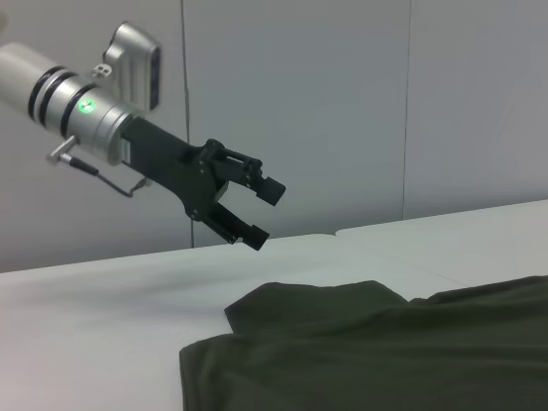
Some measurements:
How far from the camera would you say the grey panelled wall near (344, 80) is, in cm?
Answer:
97.1 centimeters
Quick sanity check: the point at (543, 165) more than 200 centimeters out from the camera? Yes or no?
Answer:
No
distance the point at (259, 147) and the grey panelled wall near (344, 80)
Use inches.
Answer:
7.1 inches
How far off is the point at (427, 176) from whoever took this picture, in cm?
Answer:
107.1 centimeters
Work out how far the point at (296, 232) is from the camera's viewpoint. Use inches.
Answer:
38.9 inches
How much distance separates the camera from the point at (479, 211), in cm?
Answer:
108.2 centimeters
